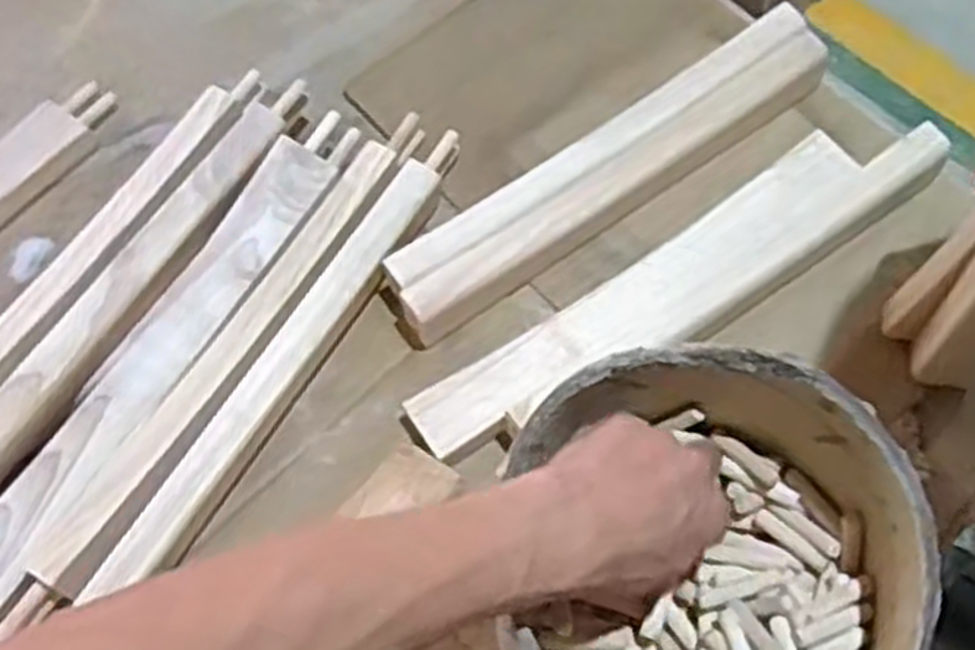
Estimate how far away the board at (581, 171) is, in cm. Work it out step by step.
Edge pixels: (393, 311), (816, 36)
Real size ≈ 37.2 cm
Size in the image = √((816 − 393)² + (311 − 36)²) = 505 px
Focal length ≈ 1050 px
Distance from the camera = focal length × real size ÷ size in the image = 1050 × 37.2 ÷ 505 = 77.3 cm
